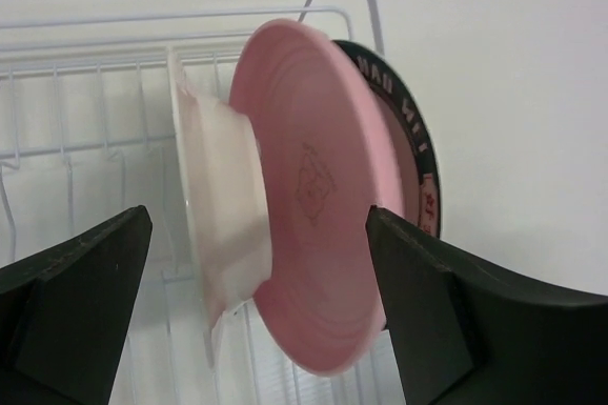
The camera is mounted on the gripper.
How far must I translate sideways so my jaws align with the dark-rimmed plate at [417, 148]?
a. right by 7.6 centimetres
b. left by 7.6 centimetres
a. right by 7.6 centimetres
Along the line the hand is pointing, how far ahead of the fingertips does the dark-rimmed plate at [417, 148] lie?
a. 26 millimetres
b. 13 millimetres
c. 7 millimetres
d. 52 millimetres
d. 52 millimetres
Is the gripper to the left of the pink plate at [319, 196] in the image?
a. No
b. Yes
b. Yes
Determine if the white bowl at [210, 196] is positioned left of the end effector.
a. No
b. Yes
b. Yes
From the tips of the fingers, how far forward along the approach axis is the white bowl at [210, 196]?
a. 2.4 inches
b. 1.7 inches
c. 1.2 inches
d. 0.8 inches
d. 0.8 inches
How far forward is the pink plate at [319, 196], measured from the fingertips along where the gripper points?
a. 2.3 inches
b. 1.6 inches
a. 2.3 inches
